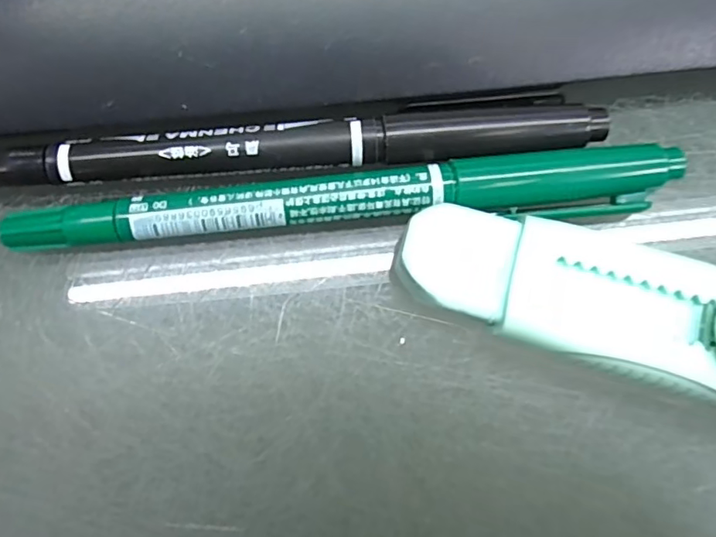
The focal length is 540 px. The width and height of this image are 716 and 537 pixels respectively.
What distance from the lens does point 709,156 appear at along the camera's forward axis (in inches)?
4.91

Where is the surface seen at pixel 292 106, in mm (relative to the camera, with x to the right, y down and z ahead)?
(-14, -35, 110)

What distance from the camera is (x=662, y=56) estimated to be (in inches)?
4.51

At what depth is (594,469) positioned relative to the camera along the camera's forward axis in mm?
113

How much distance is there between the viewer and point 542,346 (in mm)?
102

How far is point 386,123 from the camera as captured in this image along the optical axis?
10.9 cm

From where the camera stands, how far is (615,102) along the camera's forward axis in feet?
0.410

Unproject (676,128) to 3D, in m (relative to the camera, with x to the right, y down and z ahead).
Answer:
(0.071, -0.032, 0.125)

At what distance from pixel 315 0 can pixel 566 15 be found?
0.052 meters

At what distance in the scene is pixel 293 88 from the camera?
109 millimetres

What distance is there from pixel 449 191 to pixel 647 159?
1.62 inches

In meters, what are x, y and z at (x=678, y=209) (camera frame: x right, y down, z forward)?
(0.069, -0.014, 0.122)

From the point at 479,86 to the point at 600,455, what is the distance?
0.254ft

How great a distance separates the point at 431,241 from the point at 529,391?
0.037 metres

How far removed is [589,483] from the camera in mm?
112

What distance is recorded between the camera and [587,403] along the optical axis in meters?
0.114

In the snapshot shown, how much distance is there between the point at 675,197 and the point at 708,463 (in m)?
0.054
